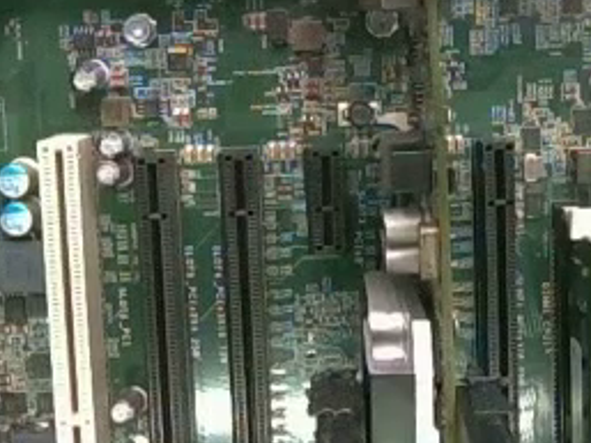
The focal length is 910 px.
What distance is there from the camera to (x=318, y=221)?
0.708 ft

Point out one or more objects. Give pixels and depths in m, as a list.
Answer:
- motherboard [198, 79]: 0.220 m
- gpu [401, 402]: 0.157 m

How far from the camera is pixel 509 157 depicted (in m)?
0.213

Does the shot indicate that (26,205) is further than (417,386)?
Yes

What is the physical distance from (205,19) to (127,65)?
0.022 meters

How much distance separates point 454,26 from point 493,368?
84 millimetres

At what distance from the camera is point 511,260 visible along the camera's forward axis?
0.720 feet

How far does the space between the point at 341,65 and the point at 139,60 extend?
0.049 metres

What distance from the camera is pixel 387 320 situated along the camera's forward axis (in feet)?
0.527

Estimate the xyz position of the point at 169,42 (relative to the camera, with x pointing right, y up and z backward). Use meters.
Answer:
(-0.031, 0.044, -0.219)

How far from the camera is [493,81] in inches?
8.53

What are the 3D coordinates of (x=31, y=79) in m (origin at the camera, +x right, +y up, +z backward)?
(-0.064, 0.035, -0.222)

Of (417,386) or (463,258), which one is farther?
(463,258)

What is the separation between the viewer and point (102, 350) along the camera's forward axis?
229 millimetres

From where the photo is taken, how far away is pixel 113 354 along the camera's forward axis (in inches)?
9.16

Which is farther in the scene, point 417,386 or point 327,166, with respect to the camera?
point 327,166

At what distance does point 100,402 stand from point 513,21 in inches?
5.36

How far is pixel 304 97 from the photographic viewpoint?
0.721 feet
